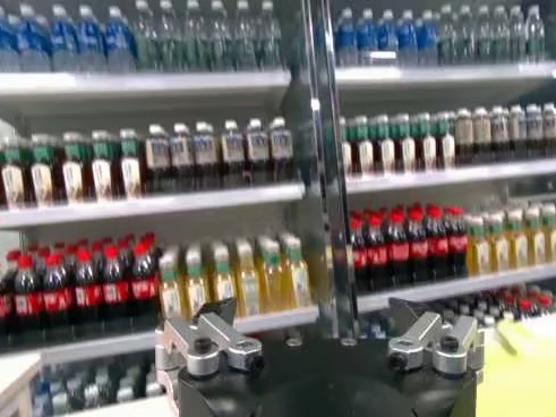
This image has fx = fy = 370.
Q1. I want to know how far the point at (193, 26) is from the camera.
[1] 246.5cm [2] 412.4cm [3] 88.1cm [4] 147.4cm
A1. 3

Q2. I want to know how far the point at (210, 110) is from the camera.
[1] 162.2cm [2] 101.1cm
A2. 2

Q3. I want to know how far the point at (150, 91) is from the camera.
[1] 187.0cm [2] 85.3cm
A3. 2

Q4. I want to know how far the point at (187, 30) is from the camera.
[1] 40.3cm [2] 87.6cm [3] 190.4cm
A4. 2

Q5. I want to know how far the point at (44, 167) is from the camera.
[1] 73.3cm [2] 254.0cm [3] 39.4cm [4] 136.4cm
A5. 1

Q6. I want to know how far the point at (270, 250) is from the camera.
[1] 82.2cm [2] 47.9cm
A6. 1

